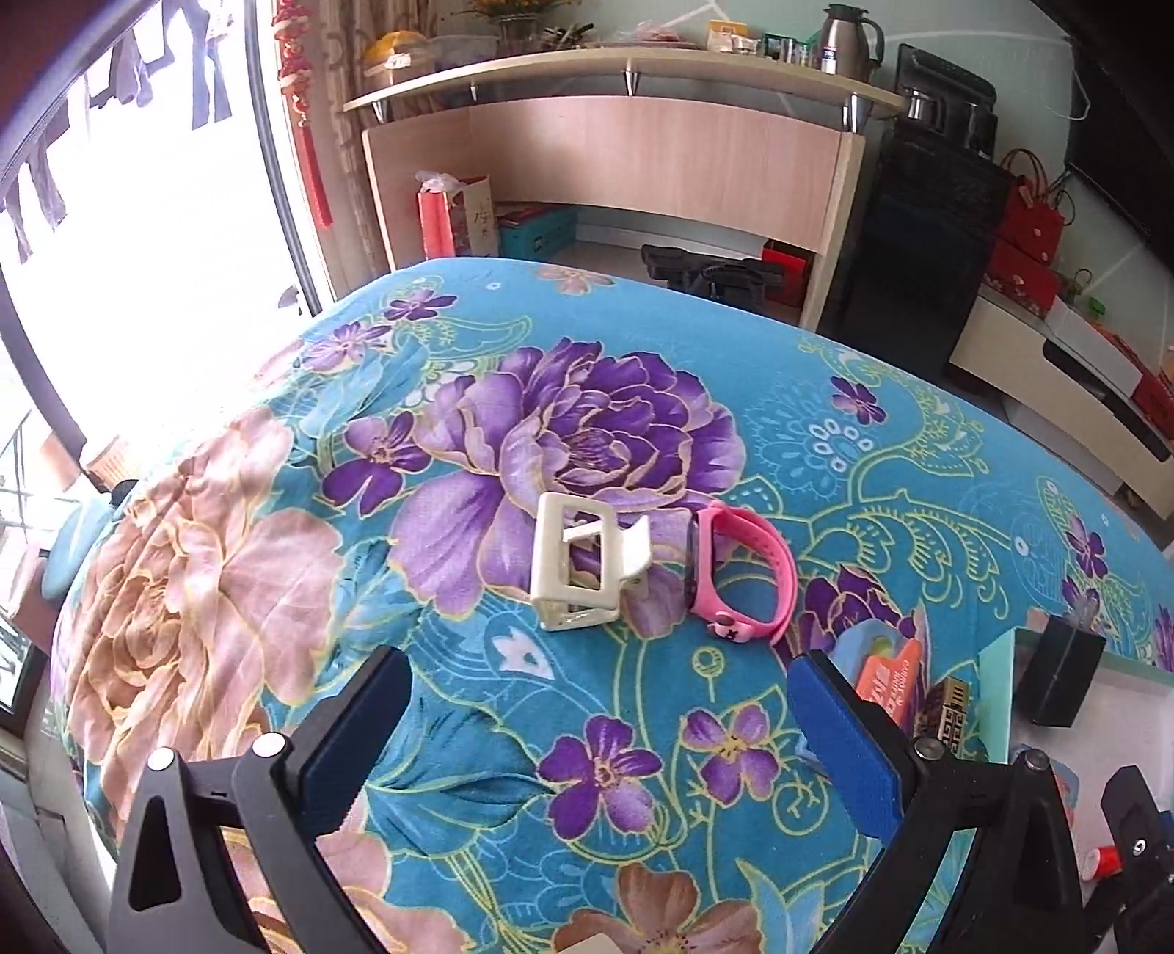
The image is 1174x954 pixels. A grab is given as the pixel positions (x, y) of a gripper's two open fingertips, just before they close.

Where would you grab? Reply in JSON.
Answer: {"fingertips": [[512, 565], [669, 565]]}

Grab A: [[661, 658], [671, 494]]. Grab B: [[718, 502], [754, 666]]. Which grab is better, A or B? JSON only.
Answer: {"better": "B", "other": "slips"}

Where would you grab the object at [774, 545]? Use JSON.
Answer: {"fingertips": [[696, 655], [763, 513]]}

